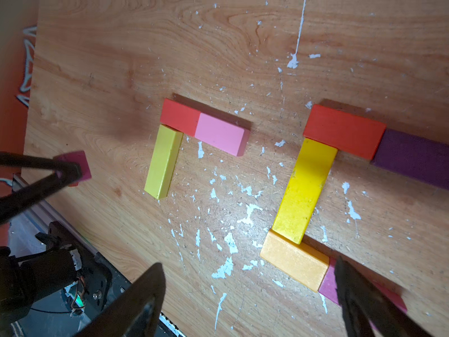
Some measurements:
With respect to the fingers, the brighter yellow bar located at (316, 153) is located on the right.
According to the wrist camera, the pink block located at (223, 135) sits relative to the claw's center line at 2.2 cm up.
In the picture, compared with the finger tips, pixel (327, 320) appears lower.
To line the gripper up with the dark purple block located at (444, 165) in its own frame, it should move 13.8 cm right and 2.7 cm up.
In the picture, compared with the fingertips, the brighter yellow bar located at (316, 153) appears higher.
